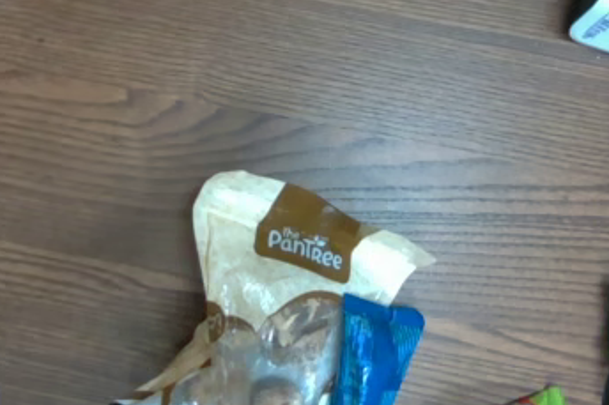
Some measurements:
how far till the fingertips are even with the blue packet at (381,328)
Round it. 23 centimeters
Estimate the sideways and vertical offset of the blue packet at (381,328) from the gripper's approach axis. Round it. Right 6 centimeters and down 18 centimeters
